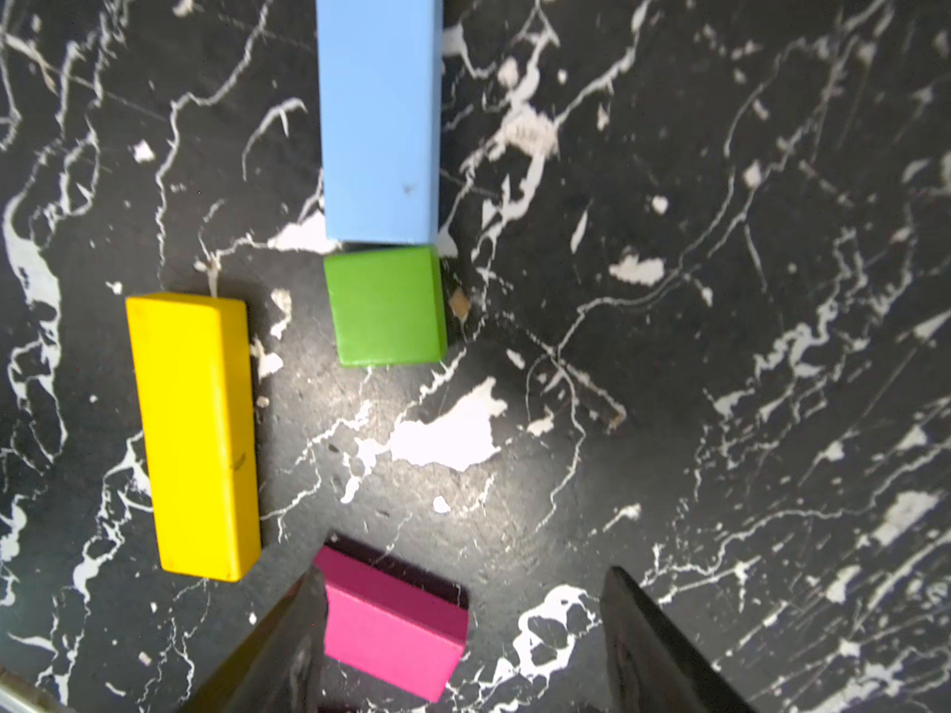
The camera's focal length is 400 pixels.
Input: Across, is the green stub at <385, 305> bigger than 7 centimetres?
Output: No
Input: From the green stub at <385, 305>, how far is the magenta block at <393, 624>?
Output: 10.1 centimetres
Input: Which has more distance from the camera: the magenta block at <393, 624> or the green stub at <385, 305>?
Output: The magenta block
